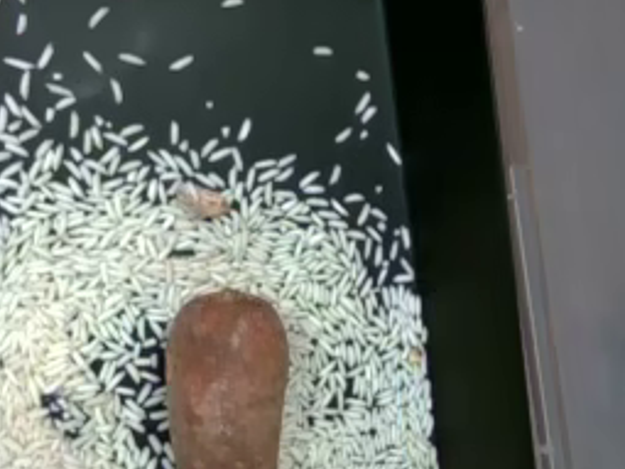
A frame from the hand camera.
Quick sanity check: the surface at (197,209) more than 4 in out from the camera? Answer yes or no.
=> yes
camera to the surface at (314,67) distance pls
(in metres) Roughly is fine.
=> 0.24 m
